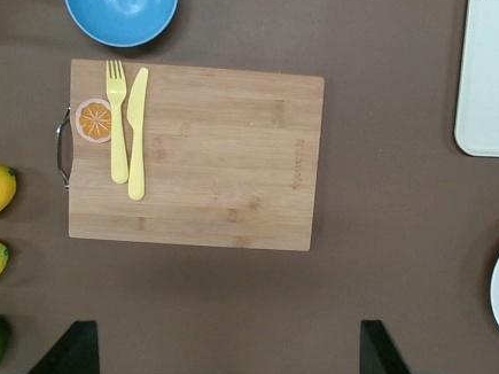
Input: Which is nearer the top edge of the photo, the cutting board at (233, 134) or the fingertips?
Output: The cutting board at (233, 134)
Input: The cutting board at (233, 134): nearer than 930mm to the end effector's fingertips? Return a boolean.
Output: True
